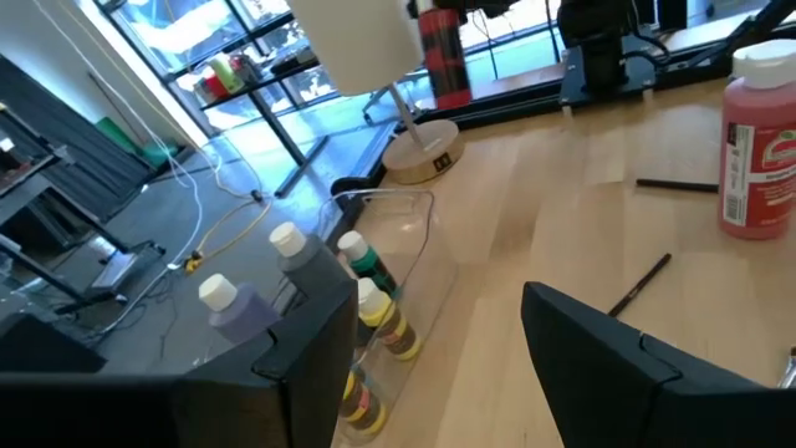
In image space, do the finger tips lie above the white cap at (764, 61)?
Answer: No.
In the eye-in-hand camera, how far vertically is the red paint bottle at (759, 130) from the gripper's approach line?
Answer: Moving 2.4 centimetres up aligns it.
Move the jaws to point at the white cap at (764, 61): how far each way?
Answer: The offset is 23.4 centimetres to the right and 6.9 centimetres up.
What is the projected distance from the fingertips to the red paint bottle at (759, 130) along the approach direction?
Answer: Something like 19.8 centimetres.
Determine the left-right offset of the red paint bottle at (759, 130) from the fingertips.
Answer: Something like 24.7 centimetres to the right.
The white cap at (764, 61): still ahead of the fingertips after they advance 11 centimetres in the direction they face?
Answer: yes
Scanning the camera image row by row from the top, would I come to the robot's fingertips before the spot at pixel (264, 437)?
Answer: Yes.
